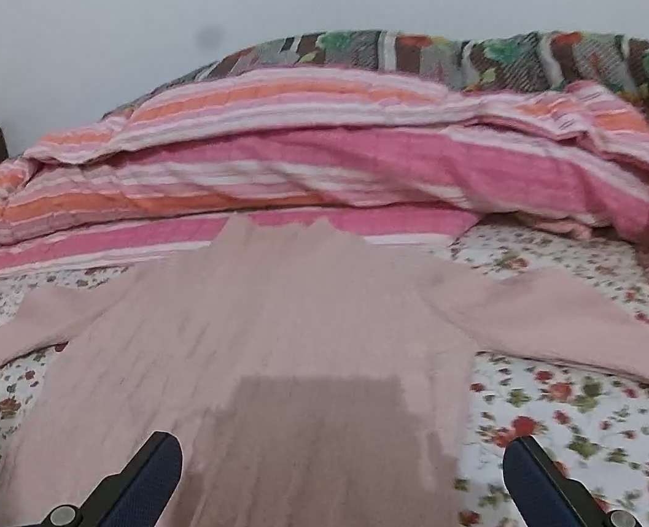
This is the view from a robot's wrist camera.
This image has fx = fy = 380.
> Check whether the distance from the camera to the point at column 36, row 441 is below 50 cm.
yes
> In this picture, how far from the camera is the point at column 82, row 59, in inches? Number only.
29.8
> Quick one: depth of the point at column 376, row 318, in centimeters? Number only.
31.3
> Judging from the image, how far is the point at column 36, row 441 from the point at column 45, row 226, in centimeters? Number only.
53.2
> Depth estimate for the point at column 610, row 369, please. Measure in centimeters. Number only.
22.4
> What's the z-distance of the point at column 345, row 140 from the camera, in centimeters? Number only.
46.1
